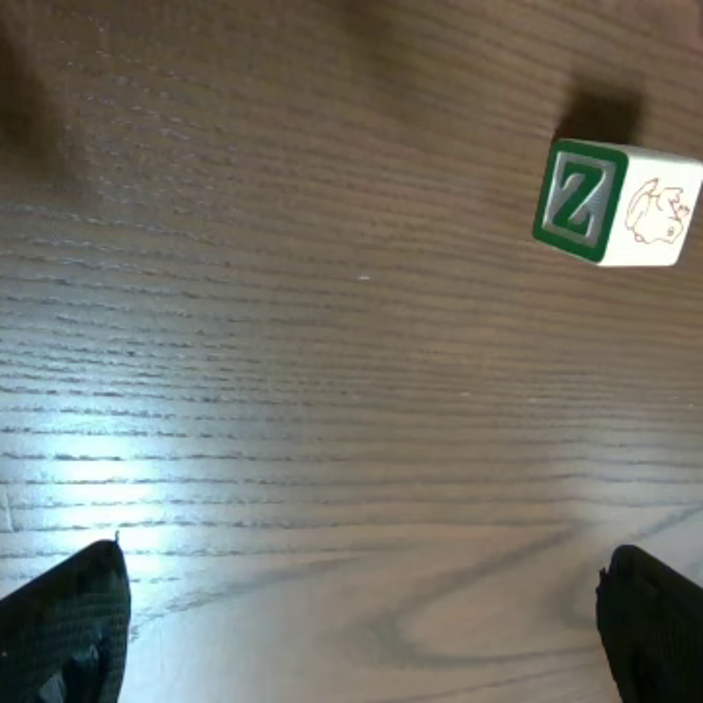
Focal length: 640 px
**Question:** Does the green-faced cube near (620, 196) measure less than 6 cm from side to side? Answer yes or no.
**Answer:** yes

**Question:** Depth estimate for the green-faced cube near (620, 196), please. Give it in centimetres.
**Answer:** approx. 16.4 cm

